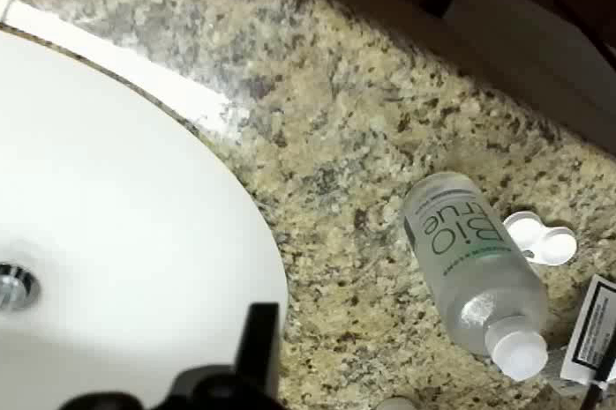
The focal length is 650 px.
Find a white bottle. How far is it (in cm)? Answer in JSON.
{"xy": [488, 289], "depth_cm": 33.9}
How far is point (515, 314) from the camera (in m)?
0.34
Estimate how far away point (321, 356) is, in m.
0.52
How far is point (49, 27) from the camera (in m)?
0.36
